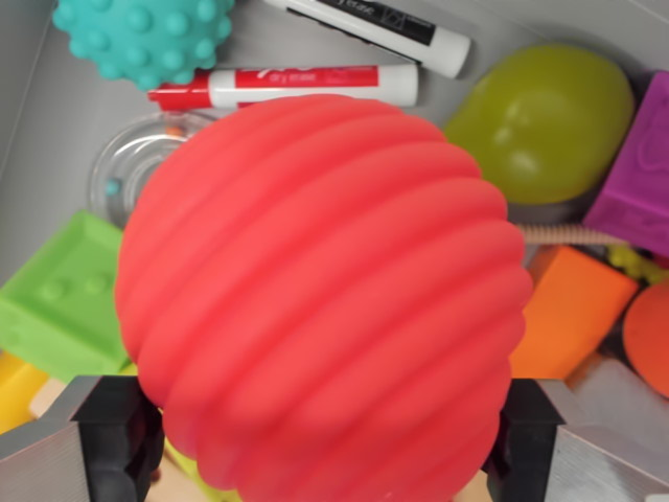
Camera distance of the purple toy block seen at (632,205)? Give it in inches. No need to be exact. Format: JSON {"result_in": 8}
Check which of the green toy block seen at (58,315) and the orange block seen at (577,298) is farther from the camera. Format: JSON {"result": "orange block"}
